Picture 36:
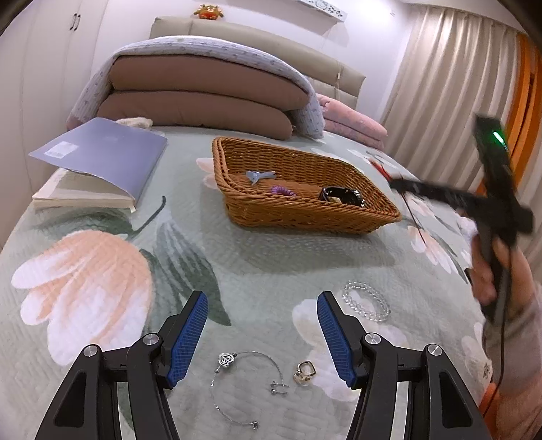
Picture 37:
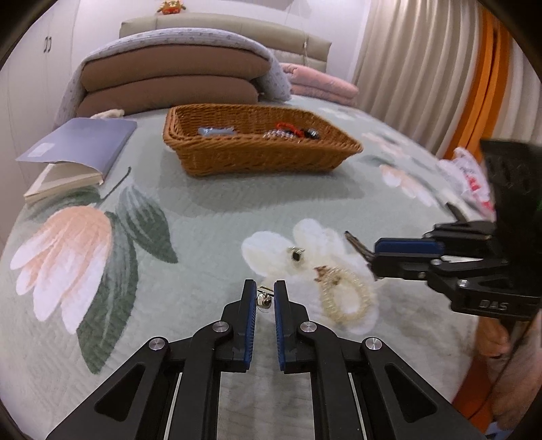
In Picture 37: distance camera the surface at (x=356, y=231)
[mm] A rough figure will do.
Around 240 mm
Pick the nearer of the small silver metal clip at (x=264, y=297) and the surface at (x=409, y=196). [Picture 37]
The small silver metal clip at (x=264, y=297)
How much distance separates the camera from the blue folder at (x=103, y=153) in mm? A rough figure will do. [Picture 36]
Around 253 mm
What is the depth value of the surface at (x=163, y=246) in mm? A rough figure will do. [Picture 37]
Around 175 mm
